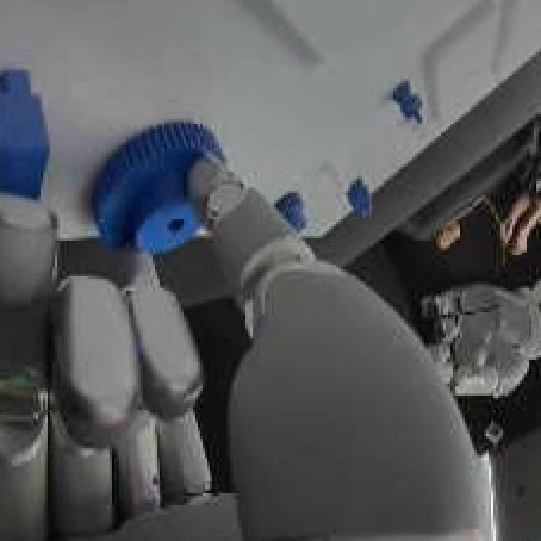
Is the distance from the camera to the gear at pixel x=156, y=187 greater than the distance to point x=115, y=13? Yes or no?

Yes.

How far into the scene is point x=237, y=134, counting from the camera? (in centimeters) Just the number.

14.6

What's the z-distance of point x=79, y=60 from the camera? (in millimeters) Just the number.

74

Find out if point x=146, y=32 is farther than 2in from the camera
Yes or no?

Yes.

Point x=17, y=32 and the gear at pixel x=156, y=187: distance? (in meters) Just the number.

0.071

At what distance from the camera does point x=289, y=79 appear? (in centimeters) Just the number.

13.4

